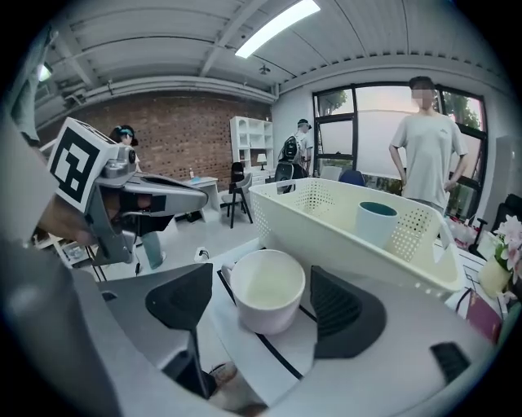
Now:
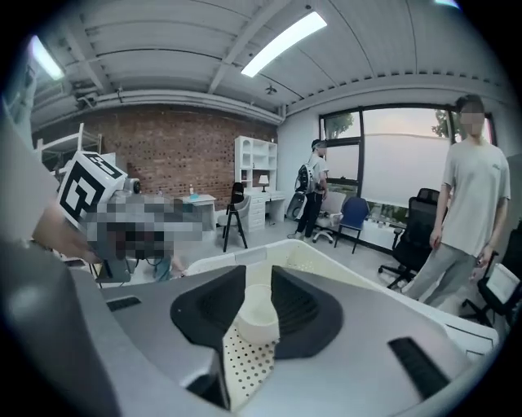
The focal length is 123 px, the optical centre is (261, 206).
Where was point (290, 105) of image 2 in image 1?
[283, 84]
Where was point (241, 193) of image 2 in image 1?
[240, 172]
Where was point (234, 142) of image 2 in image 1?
[229, 123]
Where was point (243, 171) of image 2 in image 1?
[241, 151]
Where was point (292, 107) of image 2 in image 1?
[285, 85]
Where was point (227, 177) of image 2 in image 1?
[225, 158]
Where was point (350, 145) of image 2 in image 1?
[343, 121]
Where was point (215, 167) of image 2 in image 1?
[213, 149]
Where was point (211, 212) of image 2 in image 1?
[214, 193]
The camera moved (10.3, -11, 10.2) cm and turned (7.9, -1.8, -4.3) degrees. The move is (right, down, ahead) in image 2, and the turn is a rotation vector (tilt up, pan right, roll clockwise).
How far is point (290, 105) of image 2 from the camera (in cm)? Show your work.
In image 1: (283, 84)
Lens distortion: too large to triangulate
Estimated depth ≈ 244.7 cm
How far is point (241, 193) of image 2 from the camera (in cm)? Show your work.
In image 1: (240, 172)
Lens distortion: small
With the camera's turn undone = (240, 172) rotated by (-7.9, 1.8, 4.3) degrees = (246, 189)
Disparity in x = 246 - 241 = 5 px, too small to triangulate
Estimated depth ≈ 239.2 cm
